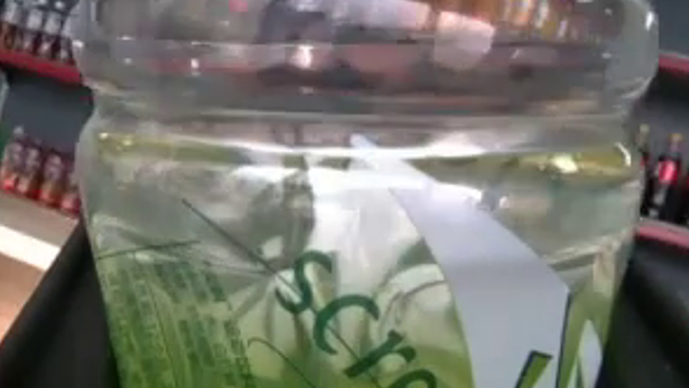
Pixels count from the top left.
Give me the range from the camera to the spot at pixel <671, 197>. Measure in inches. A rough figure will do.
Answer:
~67 inches
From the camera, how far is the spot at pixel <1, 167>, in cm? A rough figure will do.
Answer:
~197 centimeters
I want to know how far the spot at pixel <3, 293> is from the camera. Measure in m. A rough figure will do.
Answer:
~0.65 meters
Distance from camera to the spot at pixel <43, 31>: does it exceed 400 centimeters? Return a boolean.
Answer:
false
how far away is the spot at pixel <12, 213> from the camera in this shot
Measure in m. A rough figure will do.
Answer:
~0.60 meters
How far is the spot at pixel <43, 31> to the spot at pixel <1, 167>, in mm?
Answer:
~406 millimeters
